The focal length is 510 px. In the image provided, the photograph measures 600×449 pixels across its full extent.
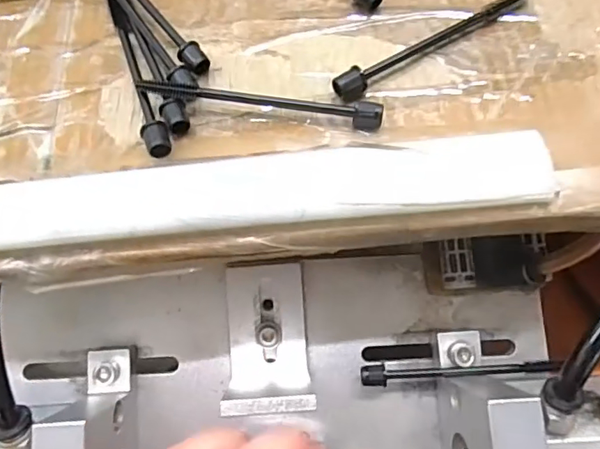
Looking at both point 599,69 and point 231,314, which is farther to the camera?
point 231,314

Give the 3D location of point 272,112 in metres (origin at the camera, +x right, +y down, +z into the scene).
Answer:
(-0.012, -0.047, 0.211)

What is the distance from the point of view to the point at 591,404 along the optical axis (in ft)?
0.695

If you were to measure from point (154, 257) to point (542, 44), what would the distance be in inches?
7.24

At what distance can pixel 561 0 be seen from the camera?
0.742ft

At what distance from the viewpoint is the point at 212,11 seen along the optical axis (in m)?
0.236

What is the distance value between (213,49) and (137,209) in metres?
0.087

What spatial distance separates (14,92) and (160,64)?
0.225ft

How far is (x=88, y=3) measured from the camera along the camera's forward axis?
0.789 feet

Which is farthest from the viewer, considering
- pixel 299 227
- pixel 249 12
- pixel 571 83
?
pixel 249 12

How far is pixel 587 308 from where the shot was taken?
0.309m

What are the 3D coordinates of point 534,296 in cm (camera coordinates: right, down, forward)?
(11.8, 3.6, 26.5)

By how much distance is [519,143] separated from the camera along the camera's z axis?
0.621 feet

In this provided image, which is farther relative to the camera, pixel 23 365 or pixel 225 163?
pixel 23 365

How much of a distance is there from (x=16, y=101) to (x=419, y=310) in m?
0.214

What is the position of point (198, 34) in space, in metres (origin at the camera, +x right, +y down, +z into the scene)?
(-0.047, -0.088, 0.230)

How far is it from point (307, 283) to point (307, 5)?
13.5 centimetres

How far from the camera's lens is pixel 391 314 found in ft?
0.861

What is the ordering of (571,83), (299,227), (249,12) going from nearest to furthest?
(299,227), (571,83), (249,12)

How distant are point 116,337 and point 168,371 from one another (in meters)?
0.033

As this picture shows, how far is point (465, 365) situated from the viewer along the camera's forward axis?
0.798 ft

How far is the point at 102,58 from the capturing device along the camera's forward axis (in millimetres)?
227

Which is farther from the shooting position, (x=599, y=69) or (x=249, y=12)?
(x=249, y=12)
